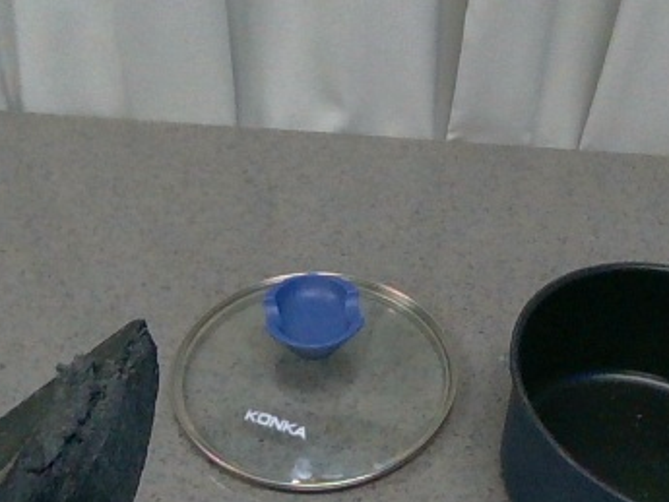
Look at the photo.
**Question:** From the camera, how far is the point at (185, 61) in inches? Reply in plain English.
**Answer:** Looks like 27.5 in.

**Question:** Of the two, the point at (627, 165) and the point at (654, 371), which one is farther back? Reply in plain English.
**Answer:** The farther one is the point at (627, 165).

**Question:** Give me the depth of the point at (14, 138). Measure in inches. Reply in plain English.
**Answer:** Close to 28.0 in.

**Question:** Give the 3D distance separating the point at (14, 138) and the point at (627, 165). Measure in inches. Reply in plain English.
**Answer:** Straight line: 21.8 in.

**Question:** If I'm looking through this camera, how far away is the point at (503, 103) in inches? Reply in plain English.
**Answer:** About 26.9 in from the camera.

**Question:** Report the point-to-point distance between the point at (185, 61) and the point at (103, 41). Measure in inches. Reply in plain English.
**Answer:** That's roughly 2.9 in.

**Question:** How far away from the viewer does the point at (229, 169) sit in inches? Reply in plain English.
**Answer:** Roughly 26.5 in.

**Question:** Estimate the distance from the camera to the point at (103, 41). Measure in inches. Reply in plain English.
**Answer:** 27.5 in, roughly.

